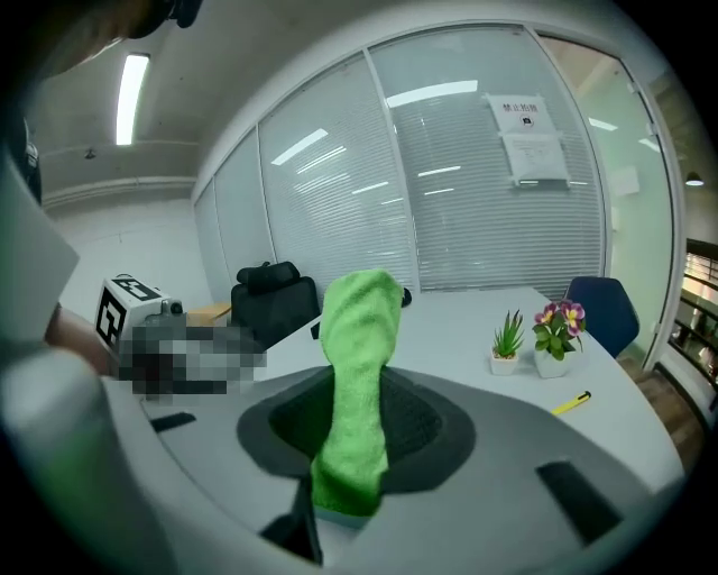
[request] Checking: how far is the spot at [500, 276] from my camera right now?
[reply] 66.8 cm.
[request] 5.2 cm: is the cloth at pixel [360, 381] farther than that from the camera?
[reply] Yes.
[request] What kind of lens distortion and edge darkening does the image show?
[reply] Fisheye curving with dark corners.
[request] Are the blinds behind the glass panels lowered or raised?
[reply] The blinds are lowered.
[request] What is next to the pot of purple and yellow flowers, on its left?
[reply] A small spiky green plant in a white pot is to its left.
